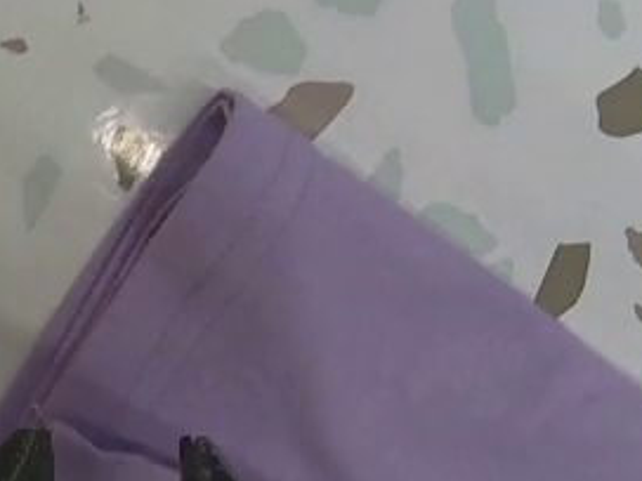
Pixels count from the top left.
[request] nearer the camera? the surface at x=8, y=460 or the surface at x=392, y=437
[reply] The surface at x=8, y=460.
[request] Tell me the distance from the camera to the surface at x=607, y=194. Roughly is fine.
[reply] 9 inches.
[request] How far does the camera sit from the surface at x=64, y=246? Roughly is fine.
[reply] 7 inches.
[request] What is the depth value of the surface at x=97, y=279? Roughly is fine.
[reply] 7 inches.
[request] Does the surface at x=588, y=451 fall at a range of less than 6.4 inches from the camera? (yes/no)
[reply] No.
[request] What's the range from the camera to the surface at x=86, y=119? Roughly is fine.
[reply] 7 inches.
